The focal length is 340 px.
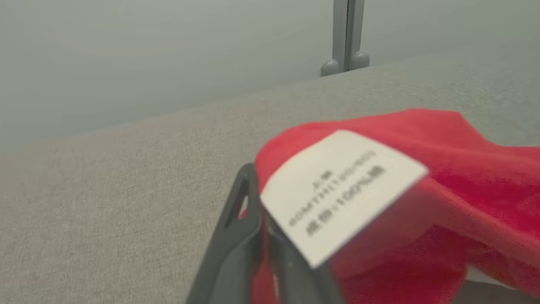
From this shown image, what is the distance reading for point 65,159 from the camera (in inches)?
13.94

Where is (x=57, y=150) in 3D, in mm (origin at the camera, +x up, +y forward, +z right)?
(1, 372, -232)

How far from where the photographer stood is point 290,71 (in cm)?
72.0

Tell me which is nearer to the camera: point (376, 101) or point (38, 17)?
point (376, 101)

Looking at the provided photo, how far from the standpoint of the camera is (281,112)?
369 mm

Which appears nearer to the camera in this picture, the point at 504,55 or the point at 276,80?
the point at 504,55

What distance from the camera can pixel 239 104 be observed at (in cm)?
39.9

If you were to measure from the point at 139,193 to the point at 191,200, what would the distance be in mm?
51

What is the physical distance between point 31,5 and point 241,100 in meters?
0.41

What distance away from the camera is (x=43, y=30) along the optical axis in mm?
558

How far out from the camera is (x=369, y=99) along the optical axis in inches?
14.39

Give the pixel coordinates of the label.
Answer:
[338,192]

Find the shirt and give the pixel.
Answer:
[524, 189]

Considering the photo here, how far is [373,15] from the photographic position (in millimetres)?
696

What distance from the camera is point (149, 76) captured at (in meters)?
0.65

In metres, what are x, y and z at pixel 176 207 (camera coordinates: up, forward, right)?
(-0.045, 0.275, -0.075)

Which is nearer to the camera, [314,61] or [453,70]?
[453,70]

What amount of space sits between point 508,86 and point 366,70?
0.500 ft

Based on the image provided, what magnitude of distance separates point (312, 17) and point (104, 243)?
1.829 feet
